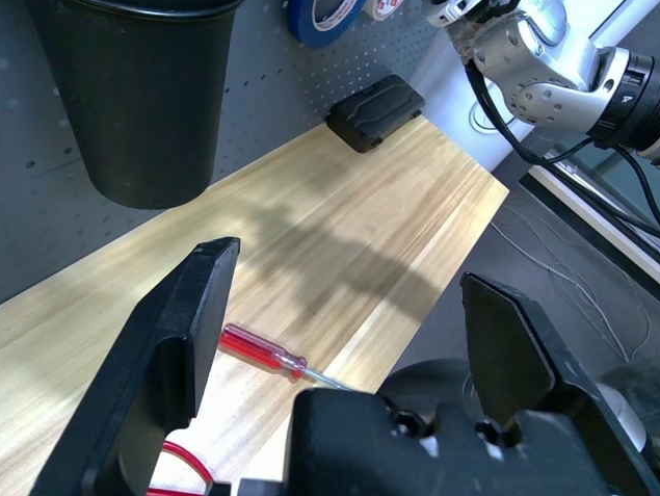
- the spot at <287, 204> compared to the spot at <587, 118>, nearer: the spot at <587, 118>
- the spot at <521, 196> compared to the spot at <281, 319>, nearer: the spot at <281, 319>
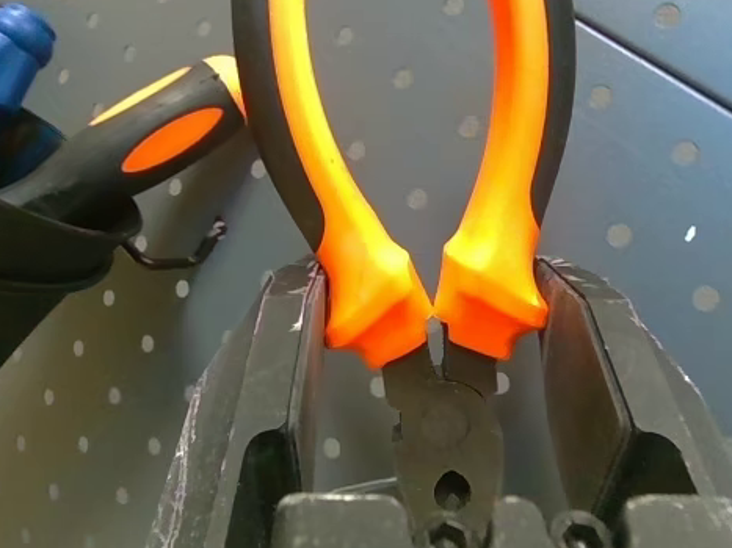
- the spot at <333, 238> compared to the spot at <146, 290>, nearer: the spot at <333, 238>
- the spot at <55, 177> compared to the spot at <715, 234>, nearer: the spot at <715, 234>
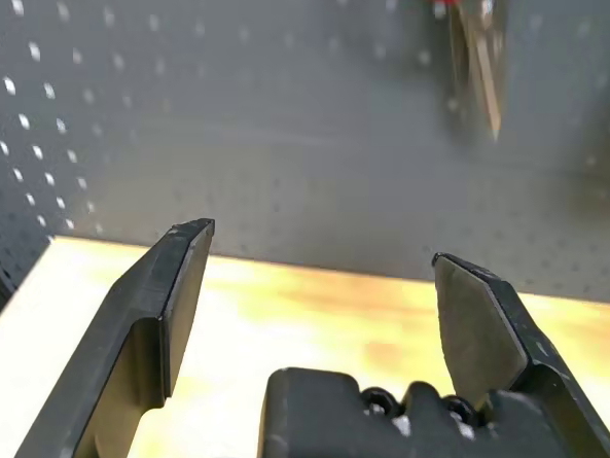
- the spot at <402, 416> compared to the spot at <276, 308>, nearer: the spot at <402, 416>
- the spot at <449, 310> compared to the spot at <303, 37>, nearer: the spot at <449, 310>
